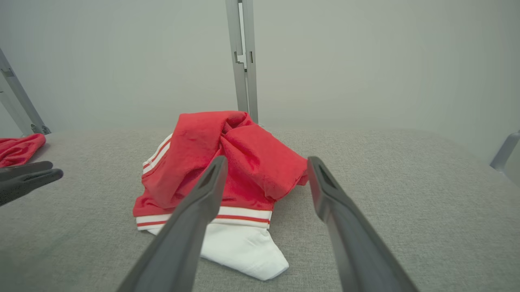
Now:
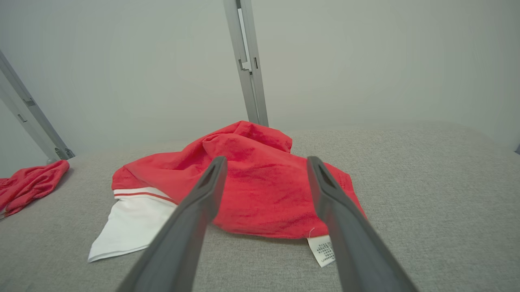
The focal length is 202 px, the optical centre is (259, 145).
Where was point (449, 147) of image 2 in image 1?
[428, 153]
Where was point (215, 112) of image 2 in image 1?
[205, 103]
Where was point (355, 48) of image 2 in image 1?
[349, 54]
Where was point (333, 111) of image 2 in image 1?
[322, 113]
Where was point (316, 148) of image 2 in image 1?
[303, 144]
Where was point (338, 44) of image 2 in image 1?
[333, 47]
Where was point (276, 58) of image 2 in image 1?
[272, 54]
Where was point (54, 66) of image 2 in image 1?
[39, 37]
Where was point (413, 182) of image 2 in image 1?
[393, 182]
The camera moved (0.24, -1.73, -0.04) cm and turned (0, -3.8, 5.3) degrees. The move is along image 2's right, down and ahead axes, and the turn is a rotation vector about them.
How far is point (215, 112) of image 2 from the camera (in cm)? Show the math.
Same point in image 1: (205, 103)
Lens distortion: small
Corrected for the turn = (205, 103) rotated by (0, 3.8, -5.3) degrees = (216, 108)
Parallax in y = 108 - 112 = -4 px, too small to triangulate
Depth by eye ≈ 77.4 cm
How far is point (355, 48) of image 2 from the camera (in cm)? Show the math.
Same point in image 1: (349, 54)
Lens distortion: small
Corrected for the turn = (349, 54) rotated by (0, 3.8, -5.3) degrees = (356, 42)
Parallax in y = 42 - 48 = -6 px, too small to triangulate
Depth by eye ≈ 60.3 cm
